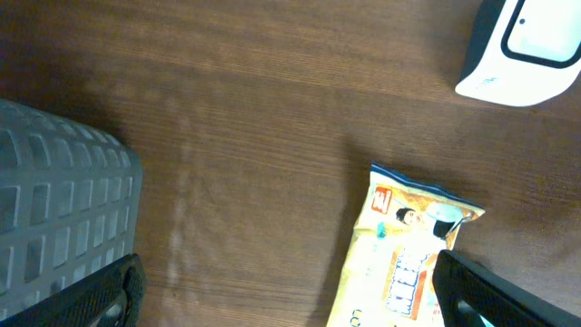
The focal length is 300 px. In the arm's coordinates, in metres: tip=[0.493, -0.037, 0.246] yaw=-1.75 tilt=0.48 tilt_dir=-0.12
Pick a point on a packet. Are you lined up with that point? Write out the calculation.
Packet: pixel (412, 216)
Spot straight below the gripper: (297, 197)
Error right in the image ≈ 0.122 m
Error up in the image ≈ -0.015 m
Image right, in the arm's axes = (cos(yaw), sin(yaw)) = (cos(-1.75), sin(-1.75)) = (-0.178, -0.984)
Image up, in the arm's axes = (-sin(yaw), cos(yaw)) = (0.984, -0.178)
Move = error right × image right + error up × image up = 0.122 × (-0.178, -0.984) + (-0.015) × (0.984, -0.178) = (-0.036, -0.117) m
Target = tip + move = (0.493, -0.037) + (-0.036, -0.117) = (0.457, -0.154) m
Length of the move = √((-0.036)² + (-0.117)²) = 0.122 m
Lined up (within 0.02 m)? 0.122 ≥ 0.02, so no
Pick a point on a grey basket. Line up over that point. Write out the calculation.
Grey basket: pixel (71, 173)
Spot straight below the gripper: (297, 197)
Error right in the image ≈ -0.159 m
Error up in the image ≈ 0.027 m
Image right, in the arm's axes = (cos(yaw), sin(yaw)) = (cos(-1.75), sin(-1.75)) = (-0.178, -0.984)
Image up, in the arm's axes = (-sin(yaw), cos(yaw)) = (0.984, -0.178)
Move = error right × image right + error up × image up = -0.159 × (-0.178, -0.984) + 0.027 × (0.984, -0.178) = (0.055, 0.152) m
Target = tip + move = (0.493, -0.037) + (0.055, 0.152) = (0.548, 0.115) m
Length of the move = √(0.055² + 0.152²) = 0.162 m
Lined up before the move (within 0.02 m)? 0.162 ≥ 0.02, so no
